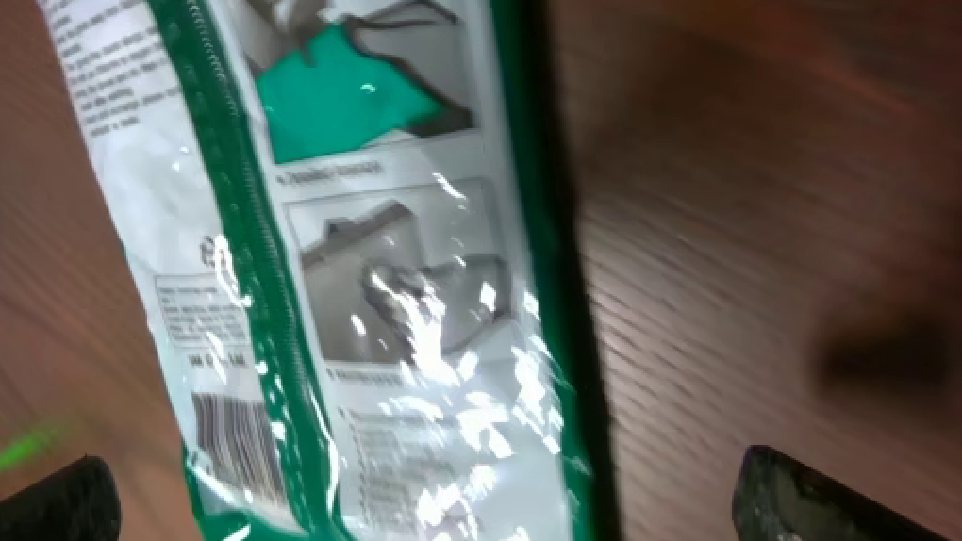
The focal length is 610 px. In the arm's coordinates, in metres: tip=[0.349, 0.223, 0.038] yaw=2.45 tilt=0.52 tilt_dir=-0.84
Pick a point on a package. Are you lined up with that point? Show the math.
Package: at (300, 87)
Where the gripper would land: (509, 394)
Error right in the picture ≈ -0.048 m
Error up in the picture ≈ 0.059 m
Picture right, in the arm's axes = (cos(yaw), sin(yaw)) = (cos(2.45), sin(2.45)) = (-0.770, 0.638)
Picture up, in the arm's axes = (-sin(yaw), cos(yaw)) = (-0.638, -0.770)
Move = error right · picture right + error up · picture up = -0.048 · (-0.770, 0.638) + 0.059 · (-0.638, -0.770) = (-0.001, -0.076) m
Target = tip + move = (0.349, 0.223) + (-0.001, -0.076) = (0.348, 0.147) m
Length of the move = √((-0.001)² + (-0.076)²) = 0.076 m
Lined up (within 0.02 m)? 0.076 ≥ 0.02, so no
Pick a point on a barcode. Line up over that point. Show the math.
Barcode: at (234, 421)
Where the gripper would land: (509, 394)
Error right in the picture ≈ -0.083 m
Error up in the picture ≈ -0.033 m
Picture right, in the arm's axes = (cos(yaw), sin(yaw)) = (cos(2.45), sin(2.45)) = (-0.770, 0.638)
Picture up, in the arm's axes = (-sin(yaw), cos(yaw)) = (-0.638, -0.770)
Move = error right · picture right + error up · picture up = -0.083 · (-0.770, 0.638) + (-0.033) · (-0.638, -0.770) = (0.085, -0.028) m
Target = tip + move = (0.349, 0.223) + (0.085, -0.028) = (0.434, 0.195) m
Length of the move = √(0.085² + (-0.028)²) = 0.089 m
Lined up already (within 0.02 m)? 0.089 ≥ 0.02, so no
